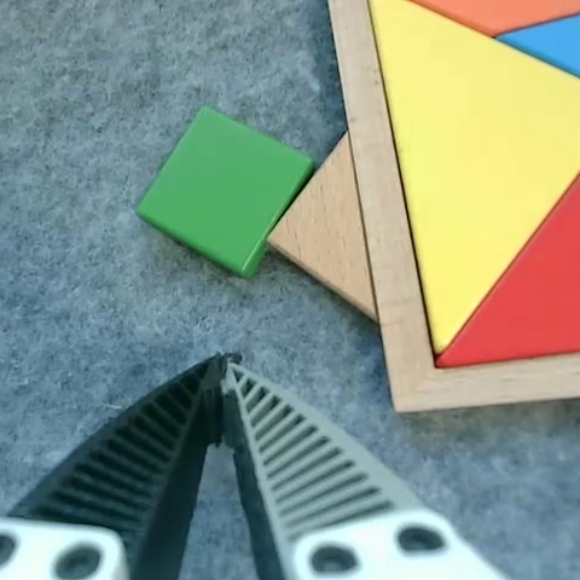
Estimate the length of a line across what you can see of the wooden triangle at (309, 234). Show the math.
Real size ~ 2.4 cm
Opposite edges: (267, 241), (363, 226)
Size in pixels = sqrt((363 - 267)**2 + (241 - 226)**2) = 97 px
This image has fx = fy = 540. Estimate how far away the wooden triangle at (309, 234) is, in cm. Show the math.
Depth = focal length * real size / size in pixels = 540 * 2.4 / 97 = 13.4 cm
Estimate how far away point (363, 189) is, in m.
0.137
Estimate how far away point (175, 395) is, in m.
0.117
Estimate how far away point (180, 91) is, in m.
0.166
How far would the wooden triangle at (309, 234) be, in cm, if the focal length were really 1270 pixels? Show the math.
Depth = focal length * real size / size in pixels = 1270 * 2.4 / 97 = 31.4 cm
